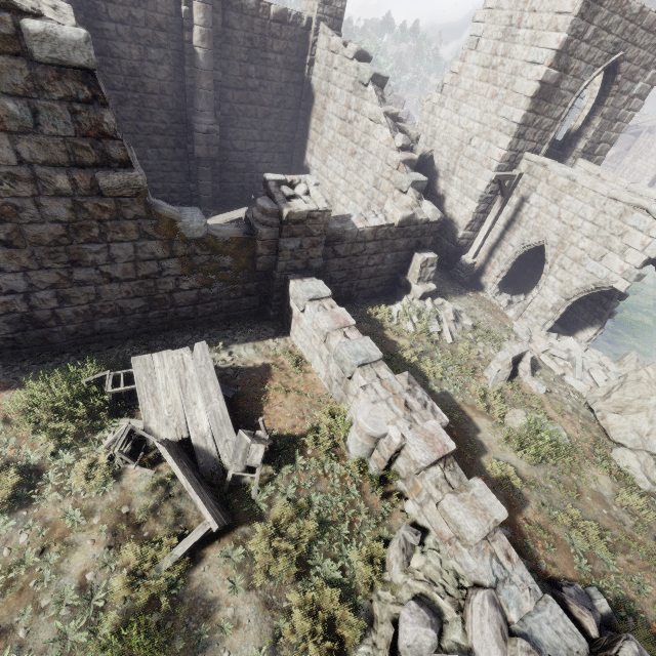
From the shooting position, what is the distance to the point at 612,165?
45312 millimetres

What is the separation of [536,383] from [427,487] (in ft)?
19.6

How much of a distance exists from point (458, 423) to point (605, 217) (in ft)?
28.5

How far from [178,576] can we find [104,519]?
1.51m

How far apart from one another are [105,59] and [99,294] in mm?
9946

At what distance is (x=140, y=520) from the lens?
204 inches

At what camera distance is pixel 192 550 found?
498 centimetres

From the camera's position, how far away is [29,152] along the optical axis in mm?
5141

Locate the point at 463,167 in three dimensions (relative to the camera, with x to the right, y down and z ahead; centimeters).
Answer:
(589, -696, 1423)

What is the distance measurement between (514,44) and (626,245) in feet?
26.8

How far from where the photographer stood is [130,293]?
7.48m

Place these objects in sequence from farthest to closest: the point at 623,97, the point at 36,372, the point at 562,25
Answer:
the point at 623,97
the point at 562,25
the point at 36,372

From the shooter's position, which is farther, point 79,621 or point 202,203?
point 202,203

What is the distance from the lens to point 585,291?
37.4ft

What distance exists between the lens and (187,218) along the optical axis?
701cm

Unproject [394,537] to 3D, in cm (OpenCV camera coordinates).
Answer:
(111, 353, 553)

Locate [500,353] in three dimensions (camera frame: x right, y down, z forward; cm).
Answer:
(480, 70, 912)

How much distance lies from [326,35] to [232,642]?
18.2 m

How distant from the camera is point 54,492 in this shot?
5207mm

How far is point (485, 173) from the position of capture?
13281 mm

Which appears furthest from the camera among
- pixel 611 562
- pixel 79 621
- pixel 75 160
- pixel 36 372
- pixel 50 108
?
pixel 36 372

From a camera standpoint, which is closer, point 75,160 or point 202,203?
point 75,160

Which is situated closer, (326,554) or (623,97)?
(326,554)
